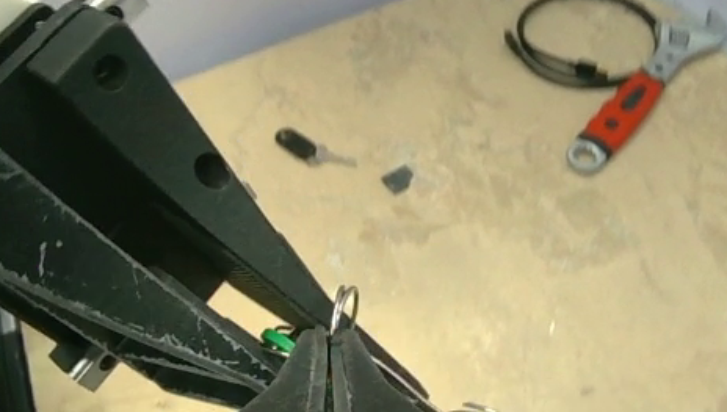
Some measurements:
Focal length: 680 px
camera range gap the spot at pixel x=677, y=86 over the spot at pixel x=307, y=400 = 561 millimetres
greater camera distance (the spot at pixel x=44, y=227, the spot at pixel x=406, y=82) = The spot at pixel x=406, y=82
farther target (the spot at pixel x=339, y=85, the spot at pixel x=657, y=249) = The spot at pixel x=339, y=85
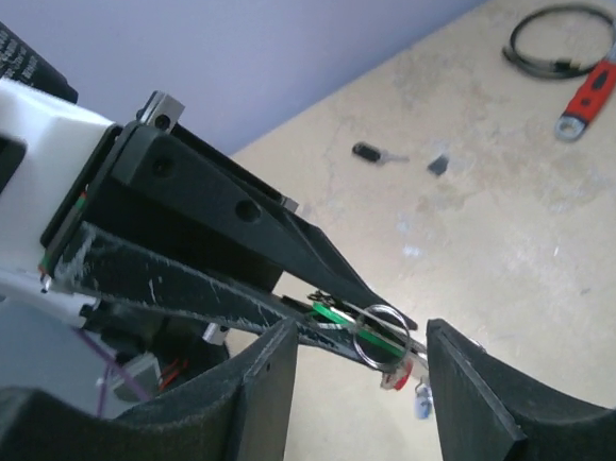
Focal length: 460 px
camera range gap the spot at pixel x=94, y=122 over the spot at pixel x=528, y=416 = 106 millimetres
greater camera distance (the spot at pixel x=156, y=253, the spot at pixel x=85, y=349) = The spot at pixel x=85, y=349
farther target (the spot at pixel x=285, y=327, the spot at pixel x=536, y=122) = The spot at pixel x=536, y=122
